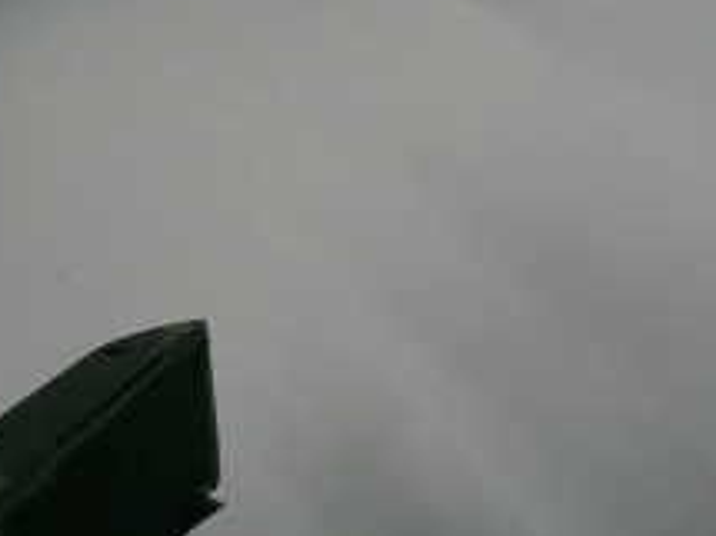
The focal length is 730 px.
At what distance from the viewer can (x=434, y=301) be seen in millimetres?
149

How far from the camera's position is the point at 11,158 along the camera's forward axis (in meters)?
0.213

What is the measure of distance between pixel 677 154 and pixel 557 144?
0.091ft

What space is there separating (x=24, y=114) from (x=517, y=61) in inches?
5.45

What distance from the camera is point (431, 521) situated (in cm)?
12.3

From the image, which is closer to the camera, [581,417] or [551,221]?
[581,417]

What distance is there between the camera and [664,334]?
130mm

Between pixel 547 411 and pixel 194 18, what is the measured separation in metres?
0.169

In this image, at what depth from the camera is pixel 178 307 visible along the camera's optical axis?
166 millimetres

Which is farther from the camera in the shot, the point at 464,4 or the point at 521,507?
the point at 464,4

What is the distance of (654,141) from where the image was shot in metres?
0.159

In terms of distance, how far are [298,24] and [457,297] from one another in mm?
112

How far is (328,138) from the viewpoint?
0.614 ft

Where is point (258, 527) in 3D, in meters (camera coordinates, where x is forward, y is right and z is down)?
(0.131, -0.017, 0.046)

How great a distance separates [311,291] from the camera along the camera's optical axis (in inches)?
6.28

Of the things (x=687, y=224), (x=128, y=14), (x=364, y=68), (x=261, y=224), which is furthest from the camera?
(x=128, y=14)

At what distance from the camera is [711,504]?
0.110 m

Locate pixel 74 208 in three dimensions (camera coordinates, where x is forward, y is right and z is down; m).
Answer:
(0.195, -0.068, -0.015)

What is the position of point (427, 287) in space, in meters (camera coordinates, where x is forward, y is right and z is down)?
(0.152, 0.015, 0.004)

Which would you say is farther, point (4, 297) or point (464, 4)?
point (464, 4)

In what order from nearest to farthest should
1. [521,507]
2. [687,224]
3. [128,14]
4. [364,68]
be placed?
[521,507]
[687,224]
[364,68]
[128,14]

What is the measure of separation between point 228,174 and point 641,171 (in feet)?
0.328

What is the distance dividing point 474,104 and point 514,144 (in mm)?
18
